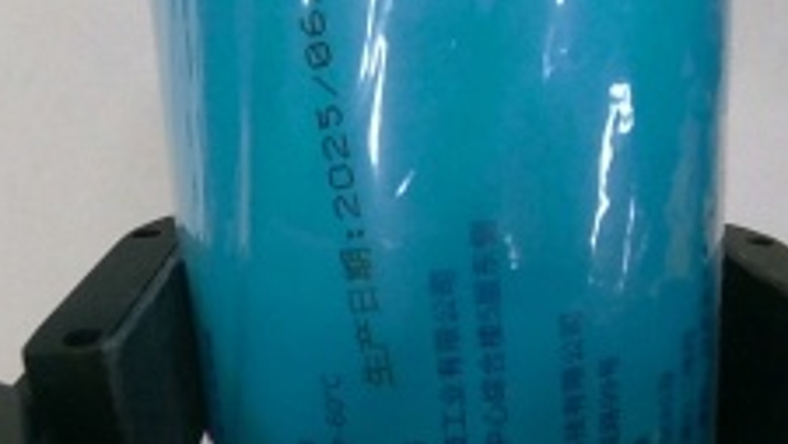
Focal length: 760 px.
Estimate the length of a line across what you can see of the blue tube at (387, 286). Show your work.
Physical size ~ 5.4 cm
Opposite edges: (194, 286), (716, 286)
Size in pixels = 716 - 194 = 522 px
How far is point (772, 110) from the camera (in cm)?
19.5
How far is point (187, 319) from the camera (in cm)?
9.2
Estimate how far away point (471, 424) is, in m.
0.069
